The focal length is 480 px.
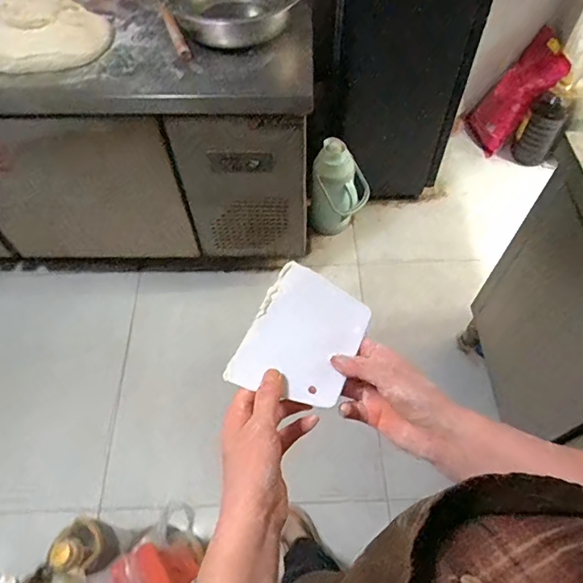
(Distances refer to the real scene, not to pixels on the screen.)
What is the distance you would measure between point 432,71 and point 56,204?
47.19 inches

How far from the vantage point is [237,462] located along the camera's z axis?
0.351 meters

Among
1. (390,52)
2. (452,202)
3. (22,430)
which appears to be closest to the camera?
(390,52)

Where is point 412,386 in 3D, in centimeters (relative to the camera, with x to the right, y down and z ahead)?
(9.6, 7.6, 37.8)

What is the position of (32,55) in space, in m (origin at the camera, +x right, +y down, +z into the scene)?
(-0.575, -0.525, 1.058)

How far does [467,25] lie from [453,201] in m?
0.694

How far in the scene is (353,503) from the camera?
1.348 meters

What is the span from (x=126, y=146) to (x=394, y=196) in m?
0.986

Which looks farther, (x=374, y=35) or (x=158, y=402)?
(x=158, y=402)

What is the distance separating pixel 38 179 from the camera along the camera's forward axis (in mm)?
1340

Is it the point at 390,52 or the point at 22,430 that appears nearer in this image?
the point at 390,52

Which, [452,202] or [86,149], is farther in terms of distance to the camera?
[452,202]

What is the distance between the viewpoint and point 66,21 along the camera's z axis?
110.7cm

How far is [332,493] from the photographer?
1.356 metres

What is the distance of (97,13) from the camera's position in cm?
116.6

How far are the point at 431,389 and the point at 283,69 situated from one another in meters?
1.093

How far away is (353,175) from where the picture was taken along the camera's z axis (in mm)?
1618

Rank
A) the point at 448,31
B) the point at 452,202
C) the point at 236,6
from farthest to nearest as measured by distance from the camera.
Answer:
1. the point at 452,202
2. the point at 448,31
3. the point at 236,6

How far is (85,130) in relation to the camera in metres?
1.193

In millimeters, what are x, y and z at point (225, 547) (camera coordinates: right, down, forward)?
(-45, 174, 324)

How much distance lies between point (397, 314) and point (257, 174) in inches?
30.13

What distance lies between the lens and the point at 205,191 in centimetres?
133.6

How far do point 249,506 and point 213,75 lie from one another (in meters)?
1.047
